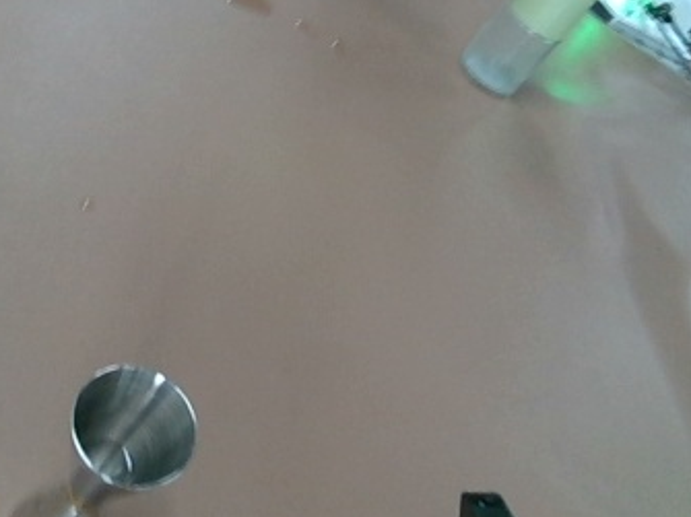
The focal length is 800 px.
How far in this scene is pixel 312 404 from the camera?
19.10 inches

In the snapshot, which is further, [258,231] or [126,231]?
[258,231]

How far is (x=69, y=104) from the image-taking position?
52.2 centimetres

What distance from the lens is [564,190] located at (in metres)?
0.81

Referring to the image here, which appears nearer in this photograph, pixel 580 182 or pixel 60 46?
pixel 60 46

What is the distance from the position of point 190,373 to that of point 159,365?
0.02m

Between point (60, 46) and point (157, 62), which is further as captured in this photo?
point (157, 62)

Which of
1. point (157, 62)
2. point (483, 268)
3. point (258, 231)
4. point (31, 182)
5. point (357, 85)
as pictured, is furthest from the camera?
point (357, 85)

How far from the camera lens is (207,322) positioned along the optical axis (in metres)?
0.48

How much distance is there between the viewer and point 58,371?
406mm

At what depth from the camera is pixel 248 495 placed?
0.43 metres

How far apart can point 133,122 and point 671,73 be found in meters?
0.95

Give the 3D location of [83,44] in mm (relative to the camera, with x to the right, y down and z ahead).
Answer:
(-193, -158, 565)

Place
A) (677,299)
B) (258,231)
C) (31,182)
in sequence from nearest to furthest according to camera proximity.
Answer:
(31,182) < (258,231) < (677,299)

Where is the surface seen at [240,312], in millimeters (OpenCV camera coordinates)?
(-66, 33, 498)

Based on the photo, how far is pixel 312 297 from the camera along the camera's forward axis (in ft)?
1.77

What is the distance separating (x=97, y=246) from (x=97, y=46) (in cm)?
18.8

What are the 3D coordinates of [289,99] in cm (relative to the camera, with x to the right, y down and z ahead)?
(-4.7, -13.3, 66.1)

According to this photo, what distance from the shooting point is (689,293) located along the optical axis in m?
0.82

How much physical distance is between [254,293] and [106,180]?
12.0 centimetres

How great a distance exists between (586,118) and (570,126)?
0.05 meters

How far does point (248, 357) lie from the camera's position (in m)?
0.48

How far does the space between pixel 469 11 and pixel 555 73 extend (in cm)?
13.0
